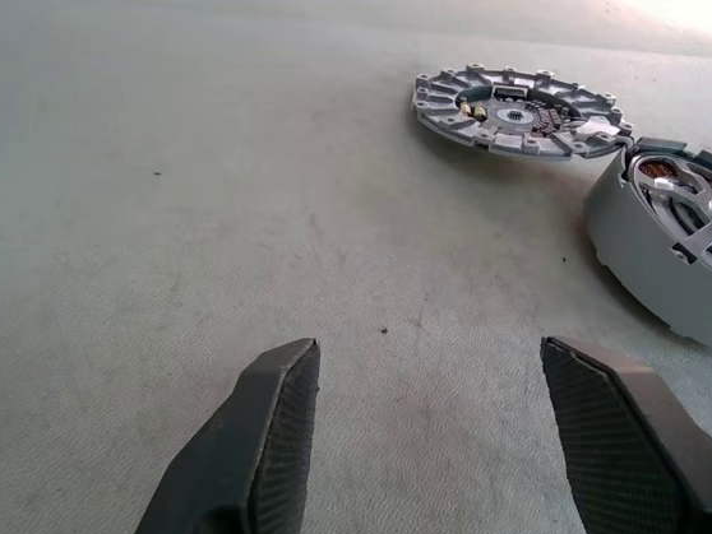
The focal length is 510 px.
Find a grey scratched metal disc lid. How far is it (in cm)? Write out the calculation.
Location: (508, 111)
Edges: (412, 100), (629, 124)
Size in the image = √((629 - 412)² + (124 - 100)²) = 218 px
Physical size ≈ 9.7 cm
Depth = focal length × physical size / size in the image = 510 × 9.7 / 218 = 22.7 cm
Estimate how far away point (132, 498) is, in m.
0.094
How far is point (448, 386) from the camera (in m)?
0.127
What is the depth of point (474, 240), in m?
0.171
